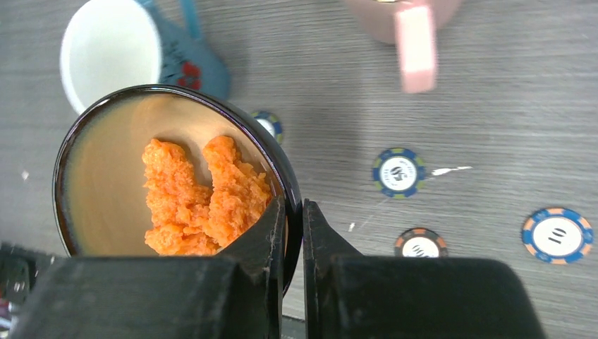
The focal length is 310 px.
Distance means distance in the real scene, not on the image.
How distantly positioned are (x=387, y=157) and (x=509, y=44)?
0.368ft

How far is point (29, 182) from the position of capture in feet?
1.285

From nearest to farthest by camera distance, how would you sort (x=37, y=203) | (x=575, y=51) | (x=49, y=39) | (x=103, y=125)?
(x=103, y=125) → (x=575, y=51) → (x=49, y=39) → (x=37, y=203)

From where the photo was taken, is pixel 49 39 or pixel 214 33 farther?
pixel 49 39

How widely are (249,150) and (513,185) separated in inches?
7.48

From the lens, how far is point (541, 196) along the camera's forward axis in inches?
8.37

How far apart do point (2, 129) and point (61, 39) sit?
0.527ft

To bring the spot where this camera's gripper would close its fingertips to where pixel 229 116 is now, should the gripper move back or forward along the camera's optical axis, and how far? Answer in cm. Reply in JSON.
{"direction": "back", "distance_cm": 2.8}

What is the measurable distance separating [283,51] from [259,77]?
31 millimetres

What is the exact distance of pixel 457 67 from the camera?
0.723ft

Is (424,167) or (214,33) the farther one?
(214,33)

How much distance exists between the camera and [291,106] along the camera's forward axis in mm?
265

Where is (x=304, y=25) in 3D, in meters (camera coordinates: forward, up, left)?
(0.253, 0.121, -0.004)

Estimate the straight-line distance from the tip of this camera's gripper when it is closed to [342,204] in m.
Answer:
0.118

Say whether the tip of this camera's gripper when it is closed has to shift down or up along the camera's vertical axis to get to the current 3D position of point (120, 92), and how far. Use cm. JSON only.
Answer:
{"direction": "up", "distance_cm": 5.0}

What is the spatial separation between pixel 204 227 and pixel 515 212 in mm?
215

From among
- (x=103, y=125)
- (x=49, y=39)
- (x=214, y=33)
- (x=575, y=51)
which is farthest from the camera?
(x=49, y=39)

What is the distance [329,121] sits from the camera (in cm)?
25.5

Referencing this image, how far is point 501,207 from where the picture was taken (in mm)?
221

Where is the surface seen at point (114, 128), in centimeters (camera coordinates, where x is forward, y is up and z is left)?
(14.8, 2.1, 9.1)

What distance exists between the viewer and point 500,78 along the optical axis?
213 millimetres

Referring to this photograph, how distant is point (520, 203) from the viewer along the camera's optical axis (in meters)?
0.217

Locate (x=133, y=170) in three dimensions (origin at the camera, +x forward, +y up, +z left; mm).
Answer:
(165, 0, 91)

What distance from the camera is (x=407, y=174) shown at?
0.779ft

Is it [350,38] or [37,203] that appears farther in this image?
[37,203]

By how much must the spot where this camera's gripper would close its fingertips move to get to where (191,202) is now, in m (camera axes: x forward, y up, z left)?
(0.013, 0.000, 0.055)

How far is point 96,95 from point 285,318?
0.245 m
